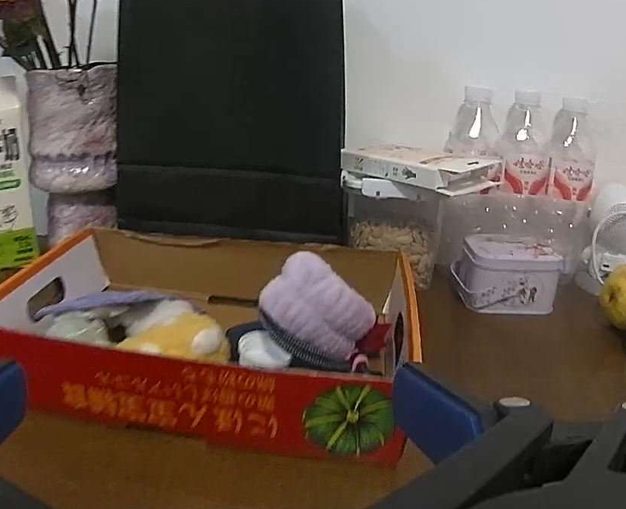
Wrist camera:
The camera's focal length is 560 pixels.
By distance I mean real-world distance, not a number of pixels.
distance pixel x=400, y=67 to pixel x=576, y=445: 62.8 centimeters.
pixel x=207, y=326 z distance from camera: 41.0 centimeters.
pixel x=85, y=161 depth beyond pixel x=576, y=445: 52.7 centimeters.
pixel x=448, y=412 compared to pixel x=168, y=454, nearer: Pixel x=448, y=412.
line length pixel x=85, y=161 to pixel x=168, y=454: 39.1 centimeters.
